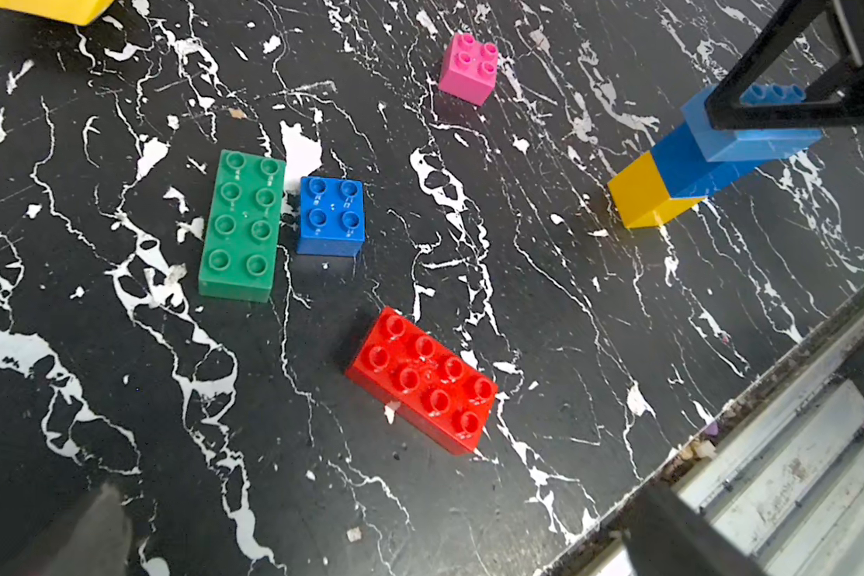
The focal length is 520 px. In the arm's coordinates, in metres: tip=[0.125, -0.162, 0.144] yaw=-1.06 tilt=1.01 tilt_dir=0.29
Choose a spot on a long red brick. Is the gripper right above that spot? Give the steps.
Long red brick: at (423, 380)
Going straight down, the gripper lands at: (273, 520)
Error right in the image ≈ 0.059 m
Error up in the image ≈ 0.052 m
Image right, in the arm's axes = (cos(yaw), sin(yaw)) = (cos(-1.06), sin(-1.06)) = (0.489, -0.872)
Image up, in the arm's axes = (-sin(yaw), cos(yaw)) = (0.872, 0.489)
Move = error right × image right + error up × image up = 0.059 × (0.489, -0.872) + 0.052 × (0.872, 0.489) = (0.074, -0.026) m
Goal = tip + move = (0.125, -0.162) + (0.074, -0.026) = (0.199, -0.188) m
Distance to move = √(0.074² + (-0.026)²) = 0.078 m
Lined up (within 0.02 m)? 0.078 ≥ 0.02, so no
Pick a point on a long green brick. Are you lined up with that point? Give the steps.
Long green brick: at (240, 225)
Going straight down, the gripper lands at: (273, 520)
Error right in the image ≈ -0.028 m
Error up in the image ≈ 0.111 m
Image right, in the arm's axes = (cos(yaw), sin(yaw)) = (cos(-1.06), sin(-1.06)) = (0.489, -0.872)
Image up, in the arm's axes = (-sin(yaw), cos(yaw)) = (0.872, 0.489)
Move = error right × image right + error up × image up = -0.028 × (0.489, -0.872) + 0.111 × (0.872, 0.489) = (0.083, 0.079) m
Goal = tip + move = (0.125, -0.162) + (0.083, 0.079) = (0.208, -0.083) m
Distance to move = √(0.083² + 0.079²) = 0.115 m
Lined up (within 0.02 m)? 0.115 ≥ 0.02, so no
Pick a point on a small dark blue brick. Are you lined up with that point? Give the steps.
Small dark blue brick: at (331, 215)
Going straight down, the gripper lands at: (273, 520)
Error right in the image ≈ 0.012 m
Error up in the image ≈ 0.123 m
Image right, in the arm's axes = (cos(yaw), sin(yaw)) = (cos(-1.06), sin(-1.06)) = (0.489, -0.872)
Image up, in the arm's axes = (-sin(yaw), cos(yaw)) = (0.872, 0.489)
Move = error right × image right + error up × image up = 0.012 × (0.489, -0.872) + 0.123 × (0.872, 0.489) = (0.113, 0.050) m
Goal = tip + move = (0.125, -0.162) + (0.113, 0.050) = (0.238, -0.112) m
Distance to move = √(0.113² + 0.050²) = 0.124 m
Lined up (within 0.02 m)? 0.124 ≥ 0.02, so no
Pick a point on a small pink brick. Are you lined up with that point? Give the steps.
Small pink brick: at (470, 67)
Going straight down, the gripper lands at: (273, 520)
Error right in the image ≈ 0.096 m
Error up in the image ≈ 0.233 m
Image right, in the arm's axes = (cos(yaw), sin(yaw)) = (cos(-1.06), sin(-1.06)) = (0.489, -0.872)
Image up, in the arm's axes = (-sin(yaw), cos(yaw)) = (0.872, 0.489)
Move = error right × image right + error up × image up = 0.096 × (0.489, -0.872) + 0.233 × (0.872, 0.489) = (0.250, 0.030) m
Goal = tip + move = (0.125, -0.162) + (0.250, 0.030) = (0.375, -0.132) m
Distance to move = √(0.250² + 0.030²) = 0.252 m
Lined up (within 0.02 m)? 0.252 ≥ 0.02, so no
